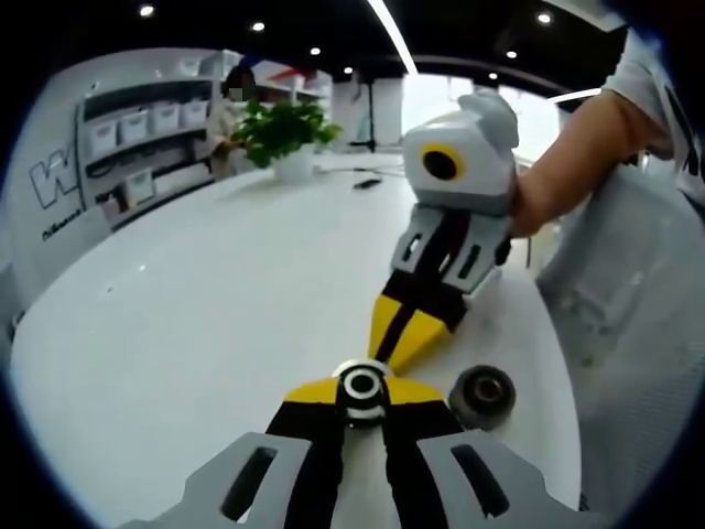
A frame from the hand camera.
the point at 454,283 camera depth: 5.4 in
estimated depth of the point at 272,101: 101.4 in
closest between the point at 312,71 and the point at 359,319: the point at 359,319
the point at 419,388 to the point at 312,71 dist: 188.8 in
